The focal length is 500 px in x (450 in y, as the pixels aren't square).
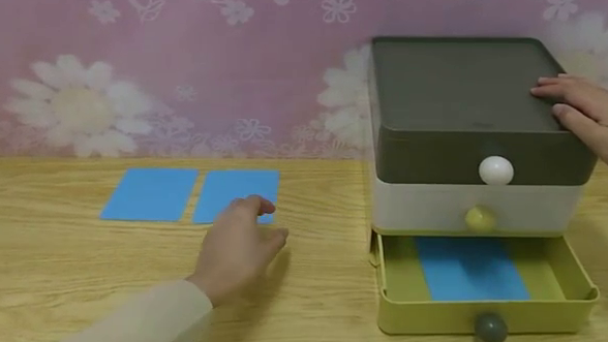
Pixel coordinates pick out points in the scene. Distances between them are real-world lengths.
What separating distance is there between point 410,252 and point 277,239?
0.16 m

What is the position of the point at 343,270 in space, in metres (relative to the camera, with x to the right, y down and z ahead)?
(0.044, 0.117, 0.565)

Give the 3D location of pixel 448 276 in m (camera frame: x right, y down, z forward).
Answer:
(0.153, 0.121, 0.544)

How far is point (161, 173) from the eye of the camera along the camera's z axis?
0.70 m

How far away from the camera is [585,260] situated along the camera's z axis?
1.861ft

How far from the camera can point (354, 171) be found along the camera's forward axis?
0.69 meters

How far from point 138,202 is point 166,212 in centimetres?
4.1

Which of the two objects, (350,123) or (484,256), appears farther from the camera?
(350,123)

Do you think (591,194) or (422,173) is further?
(591,194)

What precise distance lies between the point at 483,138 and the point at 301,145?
31.6cm

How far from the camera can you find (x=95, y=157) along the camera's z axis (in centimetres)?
73.1

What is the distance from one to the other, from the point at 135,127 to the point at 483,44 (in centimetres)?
46.7

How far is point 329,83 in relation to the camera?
0.61m

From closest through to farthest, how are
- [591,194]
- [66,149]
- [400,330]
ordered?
[400,330]
[591,194]
[66,149]

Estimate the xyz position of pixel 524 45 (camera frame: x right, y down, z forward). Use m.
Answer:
(0.263, -0.165, 0.560)

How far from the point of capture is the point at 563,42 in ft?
1.82

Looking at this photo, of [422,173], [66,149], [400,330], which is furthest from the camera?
[66,149]

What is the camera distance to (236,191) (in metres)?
0.67

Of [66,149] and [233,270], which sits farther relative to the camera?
[66,149]

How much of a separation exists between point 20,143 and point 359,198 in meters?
0.47

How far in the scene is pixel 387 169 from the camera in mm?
461

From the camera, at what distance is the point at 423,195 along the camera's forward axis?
485 millimetres

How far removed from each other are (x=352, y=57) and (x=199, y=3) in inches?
7.48
